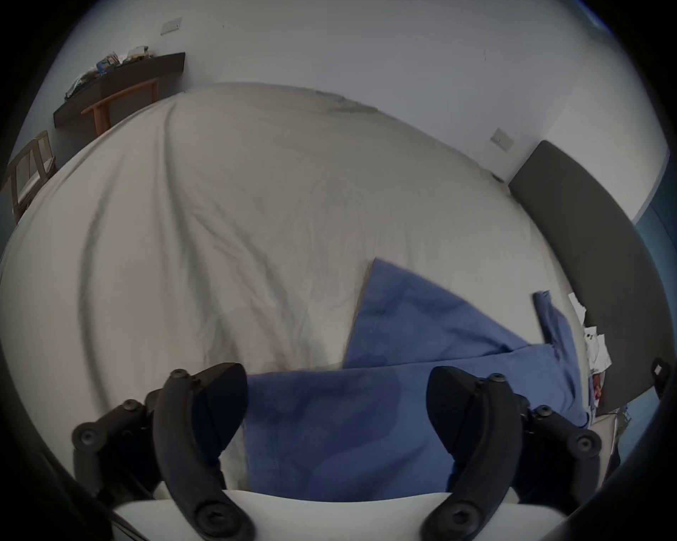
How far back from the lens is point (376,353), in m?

0.152 m

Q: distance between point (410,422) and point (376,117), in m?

0.978 m

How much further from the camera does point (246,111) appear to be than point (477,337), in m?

0.197 m

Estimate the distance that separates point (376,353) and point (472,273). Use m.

0.205 m

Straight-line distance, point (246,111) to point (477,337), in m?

0.667 m

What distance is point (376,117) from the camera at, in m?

0.701 m

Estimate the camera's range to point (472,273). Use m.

0.254 m

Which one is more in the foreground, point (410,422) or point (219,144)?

point (410,422)

